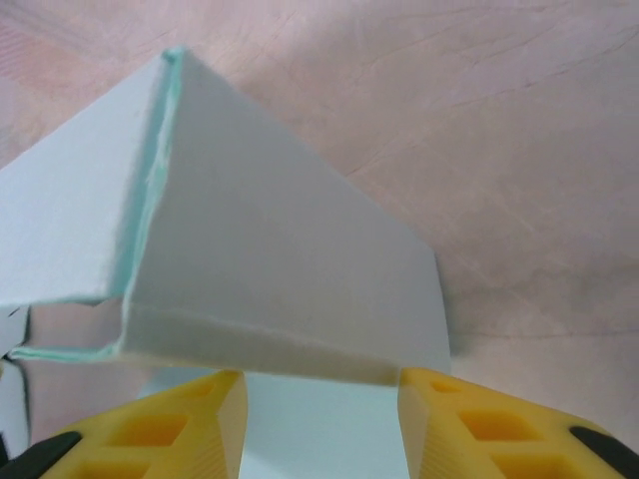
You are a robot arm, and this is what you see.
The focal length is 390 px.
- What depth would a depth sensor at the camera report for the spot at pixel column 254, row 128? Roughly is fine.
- 0.07 m
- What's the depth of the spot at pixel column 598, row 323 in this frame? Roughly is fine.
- 0.10 m
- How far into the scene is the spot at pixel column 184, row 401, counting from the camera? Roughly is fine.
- 0.07 m
